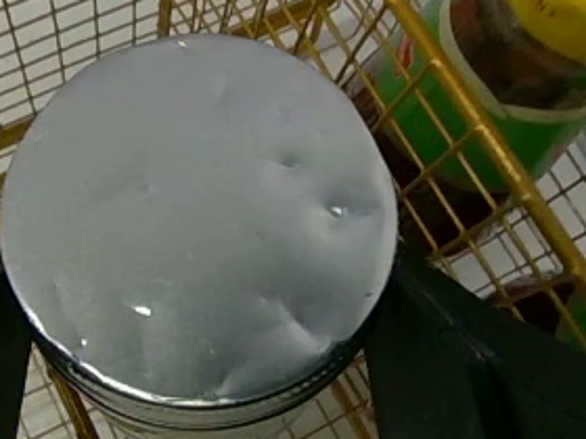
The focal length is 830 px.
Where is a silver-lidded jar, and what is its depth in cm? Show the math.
Location: (199, 214)
Endpoints: (58, 89), (339, 370)
Apparent size = √((339 − 58)² + (370 − 89)²) = 397 px
Physical size ≈ 5.5 cm
Distance from the camera = focal length × physical size / apparent size = 830 × 5.5 / 397 = 11.5 cm
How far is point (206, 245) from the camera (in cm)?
10.9
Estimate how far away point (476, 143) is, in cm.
14.8
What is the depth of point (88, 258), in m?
0.109
